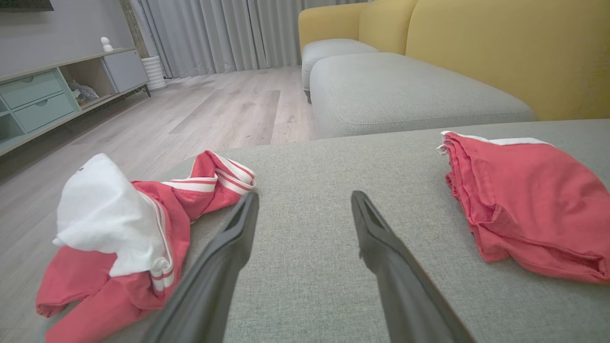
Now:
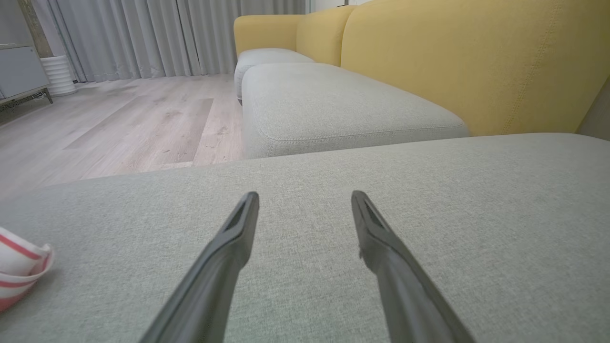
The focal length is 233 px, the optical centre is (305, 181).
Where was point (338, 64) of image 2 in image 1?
[403, 52]
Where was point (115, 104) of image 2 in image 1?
[200, 97]
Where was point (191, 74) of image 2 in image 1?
[258, 68]
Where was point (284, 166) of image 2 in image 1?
[370, 140]
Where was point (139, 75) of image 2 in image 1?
[214, 70]
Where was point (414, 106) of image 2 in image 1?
[480, 94]
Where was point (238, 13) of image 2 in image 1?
[302, 7]
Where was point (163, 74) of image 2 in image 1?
[234, 69]
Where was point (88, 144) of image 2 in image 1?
[186, 130]
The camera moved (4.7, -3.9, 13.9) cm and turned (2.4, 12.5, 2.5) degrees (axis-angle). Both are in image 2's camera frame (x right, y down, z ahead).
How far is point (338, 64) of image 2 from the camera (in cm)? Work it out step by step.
Same point in image 1: (403, 52)
Lens distortion: small
Corrected for the turn = (403, 52) rotated by (-2.4, -12.5, -2.5) degrees = (341, 69)
Shift in y = 69 - 64 = 5 px, too small to triangulate
Estimated depth ≈ 147.8 cm
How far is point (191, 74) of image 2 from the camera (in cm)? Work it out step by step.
Same point in image 1: (258, 68)
Lens distortion: small
Corrected for the turn = (258, 68) rotated by (-2.4, -12.5, -2.5) degrees = (198, 75)
Shift in x = 198 - 191 = 7 px, too small to triangulate
Estimated depth ≈ 311.7 cm
